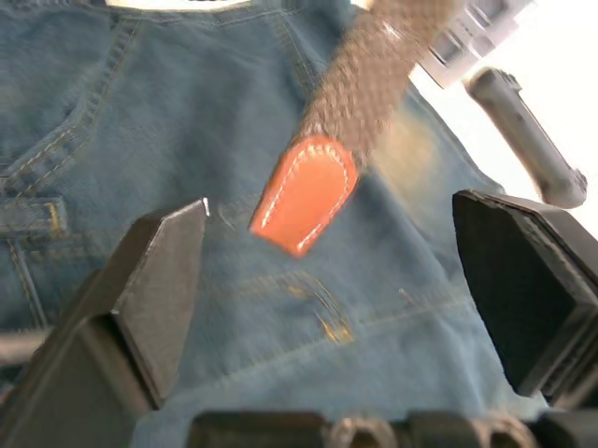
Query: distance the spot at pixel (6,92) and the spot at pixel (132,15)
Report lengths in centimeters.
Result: 10.5
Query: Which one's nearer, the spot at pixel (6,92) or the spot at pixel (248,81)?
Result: spot at pixel (6,92)
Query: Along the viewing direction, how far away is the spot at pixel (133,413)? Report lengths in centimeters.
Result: 6.8
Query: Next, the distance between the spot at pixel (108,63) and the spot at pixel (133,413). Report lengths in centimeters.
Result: 18.6
